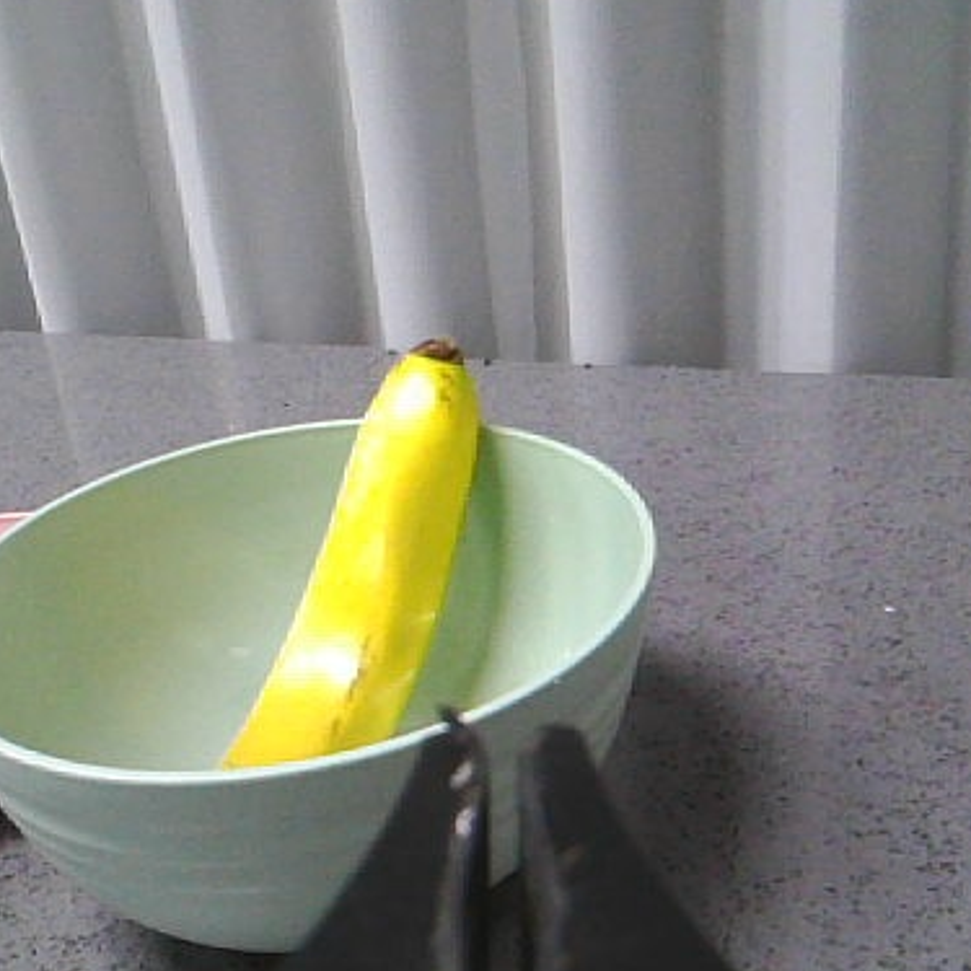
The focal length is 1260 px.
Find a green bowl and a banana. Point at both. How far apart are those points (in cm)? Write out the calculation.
Green bowl: at (99, 651), depth ≈ 40.1 cm
Banana: at (335, 690), depth ≈ 37.1 cm
Gap across the image ≈ 7.8 cm
Depth gap = 40.1 - 37.1 = 3.0 cm
Total distance = √(gap across the image² + depth gap²) = √(7.8² + 3.0²) = 8.4 cm
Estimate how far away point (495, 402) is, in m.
0.718
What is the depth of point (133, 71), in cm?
80.3
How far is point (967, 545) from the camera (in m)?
0.514
